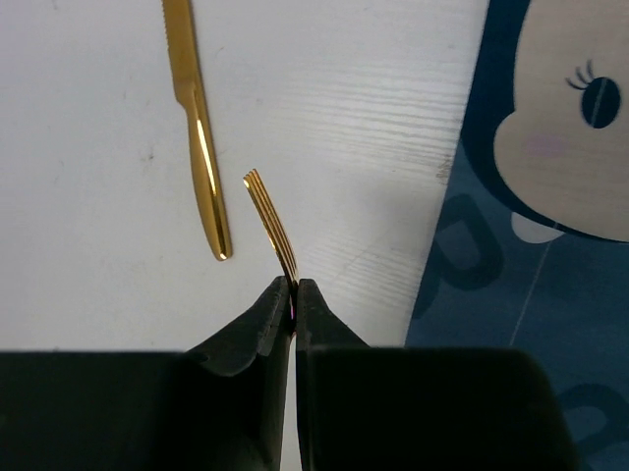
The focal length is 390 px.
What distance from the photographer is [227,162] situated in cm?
23.2

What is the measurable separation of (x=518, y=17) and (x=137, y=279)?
11.15 inches

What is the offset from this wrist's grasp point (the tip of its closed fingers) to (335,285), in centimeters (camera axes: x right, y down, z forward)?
(2.0, 0.8, 7.0)

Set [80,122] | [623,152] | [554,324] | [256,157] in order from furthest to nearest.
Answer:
[80,122] > [256,157] > [554,324] > [623,152]

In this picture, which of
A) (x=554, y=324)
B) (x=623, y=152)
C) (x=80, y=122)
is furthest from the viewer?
(x=80, y=122)

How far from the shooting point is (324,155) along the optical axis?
205 millimetres

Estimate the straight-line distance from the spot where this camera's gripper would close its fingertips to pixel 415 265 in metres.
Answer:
0.076

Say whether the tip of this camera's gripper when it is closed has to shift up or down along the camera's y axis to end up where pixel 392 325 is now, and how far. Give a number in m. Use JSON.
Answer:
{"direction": "down", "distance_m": 0.029}

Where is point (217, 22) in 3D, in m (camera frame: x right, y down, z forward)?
(-0.052, -0.124, 0.214)

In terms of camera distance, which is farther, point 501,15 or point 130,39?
point 130,39

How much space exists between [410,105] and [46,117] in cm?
28.0

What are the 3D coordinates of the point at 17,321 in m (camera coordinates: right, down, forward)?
(-0.298, 0.081, 0.385)

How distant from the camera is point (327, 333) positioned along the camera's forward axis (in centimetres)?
9.0

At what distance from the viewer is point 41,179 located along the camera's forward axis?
31.5 cm

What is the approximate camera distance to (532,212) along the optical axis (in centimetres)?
16.7

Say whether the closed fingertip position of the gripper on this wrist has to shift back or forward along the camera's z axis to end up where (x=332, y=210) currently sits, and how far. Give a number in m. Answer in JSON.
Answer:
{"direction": "forward", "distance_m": 0.060}

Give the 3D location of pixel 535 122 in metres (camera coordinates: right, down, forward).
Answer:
(0.094, -0.050, 0.159)

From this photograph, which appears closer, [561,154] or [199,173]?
[561,154]

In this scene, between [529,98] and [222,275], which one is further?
[222,275]

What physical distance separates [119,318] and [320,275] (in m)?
0.191

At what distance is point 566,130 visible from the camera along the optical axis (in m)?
0.155

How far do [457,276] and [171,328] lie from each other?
0.208 meters

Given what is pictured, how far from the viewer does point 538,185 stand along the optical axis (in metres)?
0.164

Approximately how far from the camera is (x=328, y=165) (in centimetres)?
20.5

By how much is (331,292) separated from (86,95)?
22.4 centimetres

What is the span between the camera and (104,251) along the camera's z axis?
0.987 feet

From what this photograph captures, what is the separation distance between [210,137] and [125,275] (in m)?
0.137
